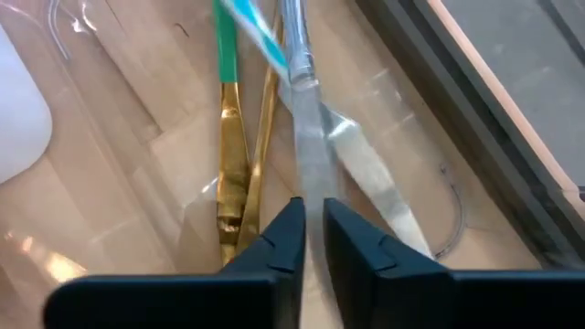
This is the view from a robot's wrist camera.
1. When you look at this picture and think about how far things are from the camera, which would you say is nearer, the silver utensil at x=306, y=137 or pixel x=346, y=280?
Pixel x=346, y=280
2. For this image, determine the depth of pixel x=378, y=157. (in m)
About 0.152 m
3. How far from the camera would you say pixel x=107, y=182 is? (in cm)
About 15.1 cm
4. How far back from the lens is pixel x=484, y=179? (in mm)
About 156 mm
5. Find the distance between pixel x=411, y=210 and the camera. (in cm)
About 15.4 cm
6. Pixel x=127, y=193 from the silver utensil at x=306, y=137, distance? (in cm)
About 9.6 cm
